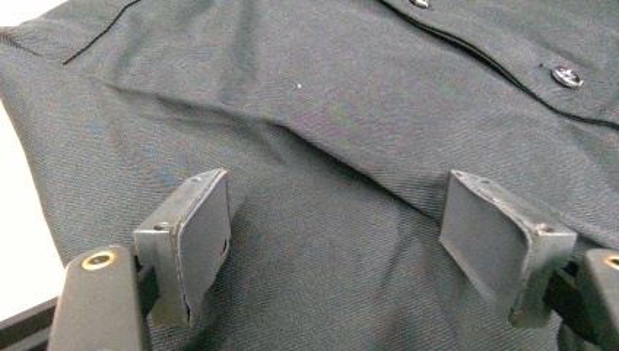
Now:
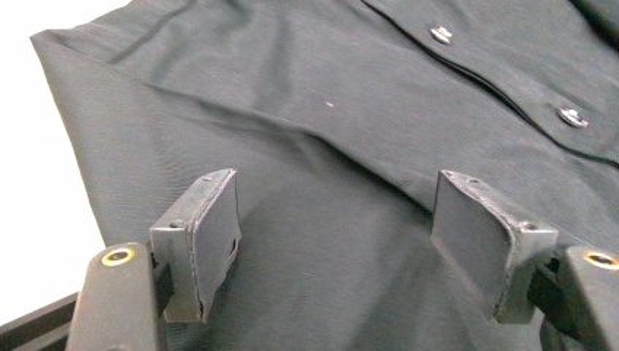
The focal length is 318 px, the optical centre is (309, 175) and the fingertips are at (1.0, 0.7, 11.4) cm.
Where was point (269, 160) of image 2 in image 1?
[236, 153]
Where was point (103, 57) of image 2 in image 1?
[57, 57]
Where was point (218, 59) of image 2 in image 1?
[180, 47]
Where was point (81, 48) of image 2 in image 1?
[32, 48]
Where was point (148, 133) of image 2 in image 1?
[108, 135]
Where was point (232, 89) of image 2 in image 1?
[196, 80]
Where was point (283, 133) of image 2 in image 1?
[249, 125]
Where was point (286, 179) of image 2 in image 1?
[259, 172]
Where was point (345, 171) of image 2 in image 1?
[314, 159]
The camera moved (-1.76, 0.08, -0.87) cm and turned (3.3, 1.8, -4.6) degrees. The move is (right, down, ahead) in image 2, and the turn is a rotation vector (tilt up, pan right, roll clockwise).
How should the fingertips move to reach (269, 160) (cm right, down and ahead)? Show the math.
Same point in image 1: (236, 153)
Lens distortion: small
Without the rotation = (236, 153) rotated by (-3.3, -1.8, 4.6) degrees = (227, 165)
Disparity in x = 227 - 269 = -42 px
Pixels from centre = 227 - 309 = -82 px
Depth = (focal length × move right - pixels from centre × move ahead) / disparity = (318 × (-1.76) - (-82) × (-0.87)) / (-42) = (-559.68 - 71.34) / (-42) = -631.02 / (-42) = 15.0 cm
Right of the camera = (x - centre x) × depth / focal length = (269 - 309) × 15.0 / 318 = -1.9 cm
Down from the camera = (y - centre y) × depth / focal length = (160 - 175) × 15.0 / 318 = -0.7 cm
From the fingertips = (right, down, depth) - fingertips = (-1.9, -0.7, 15.0) - (1.0, 0.7, 11.4) = (-2.9, -1.4, 3.6) cm
If I closed now, would that point be between the fingertips? no
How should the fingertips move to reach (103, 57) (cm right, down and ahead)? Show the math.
Same point in image 1: (57, 57)
Lens distortion: small
Without the rotation = (57, 57) rotated by (-3.3, -1.8, 4.6) degrees = (56, 55)
Disparity in x = 56 - 103 = -47 px
Pixels from centre = 56 - 309 = -253 px
Depth = (focal length × move right - pixels from centre × move ahead) / disparity = (318 × (-1.76) - (-253) × (-0.87)) / (-47) = (-559.68 - 220.11) / (-47) = -779.79 / (-47) = 16.6 cm
Right of the camera ≈ -10.9 cm
Down from the camera ≈ -6.2 cm
From the fingertips = (right, down, depth) - fingertips = (-10.9, -6.2, 16.6) - (1.0, 0.7, 11.4) = (-11.9, -6.9, 5.2) cm
If I closed now, would that point be between the fingertips? no
